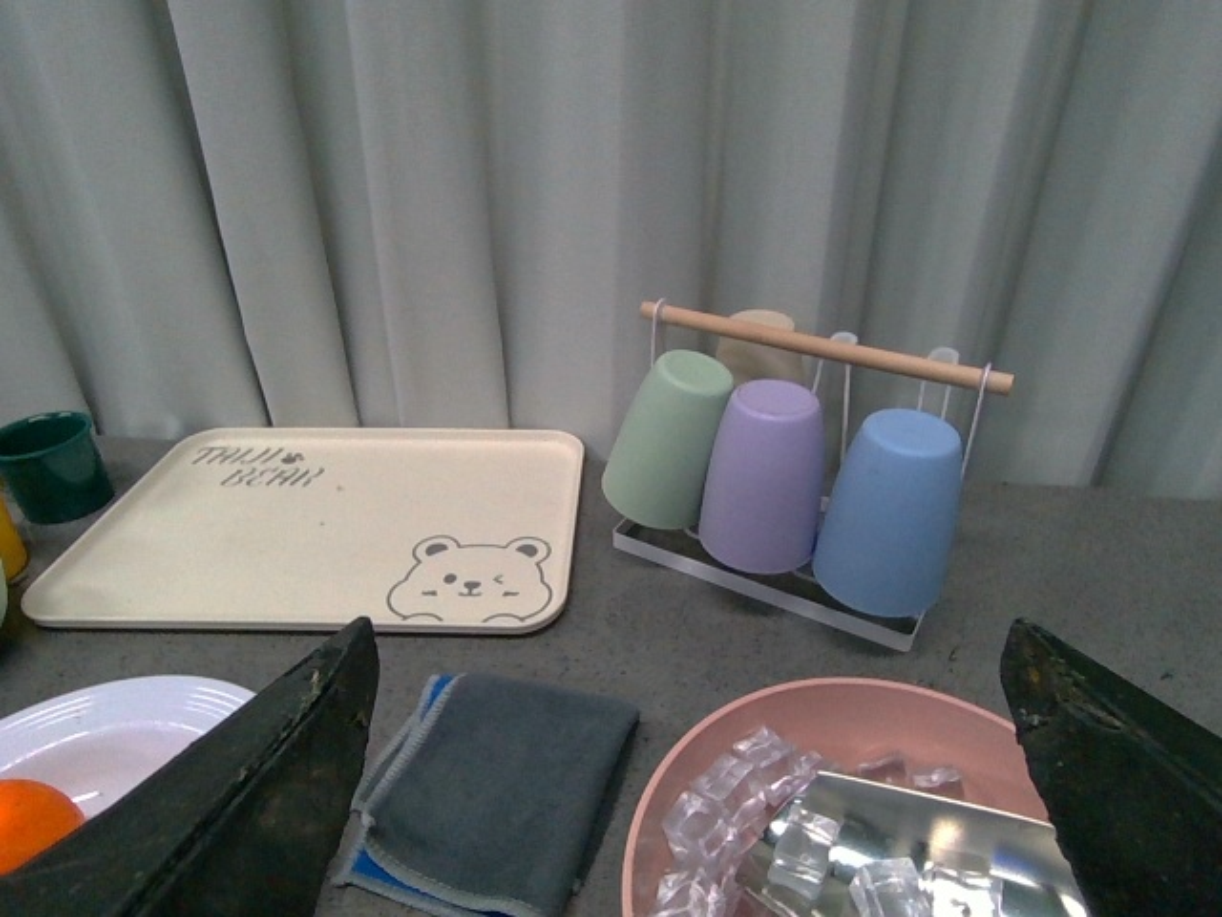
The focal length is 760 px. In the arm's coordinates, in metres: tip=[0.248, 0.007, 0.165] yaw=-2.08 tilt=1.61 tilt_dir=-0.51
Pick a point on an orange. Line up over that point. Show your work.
Orange: pixel (41, 816)
Where the gripper would land: below the picture
Error right in the picture ≈ -0.267 m
Error up in the picture ≈ 0.143 m
Picture right, in the arm's axes = (cos(yaw), sin(yaw)) = (cos(-2.08), sin(-2.08)) = (-0.487, -0.873)
Picture up, in the arm's axes = (-sin(yaw), cos(yaw)) = (0.873, -0.487)
Move = error right × picture right + error up × picture up = -0.267 × (-0.487, -0.873) + 0.143 × (0.873, -0.487) = (0.255, 0.163) m
Goal = tip + move = (0.248, 0.007) + (0.255, 0.163) = (0.503, 0.170) m
Distance to move = √(0.255² + 0.163²) = 0.303 m
Lined up before the move (within 0.02 m)? 0.303 ≥ 0.02, so no
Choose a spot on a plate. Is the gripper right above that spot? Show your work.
Plate: pixel (96, 740)
Where the gripper would land: below the picture
Error right in the picture ≈ -0.292 m
Error up in the picture ≈ 0.208 m
Picture right, in the arm's axes = (cos(yaw), sin(yaw)) = (cos(-2.08), sin(-2.08)) = (-0.487, -0.873)
Picture up, in the arm's axes = (-sin(yaw), cos(yaw)) = (0.873, -0.487)
Move = error right × picture right + error up × picture up = -0.292 × (-0.487, -0.873) + 0.208 × (0.873, -0.487) = (0.324, 0.154) m
Goal = tip + move = (0.248, 0.007) + (0.324, 0.154) = (0.572, 0.161) m
Distance to move = √(0.324² + 0.154²) = 0.359 m
Lined up (within 0.02 m)? 0.359 ≥ 0.02, so no
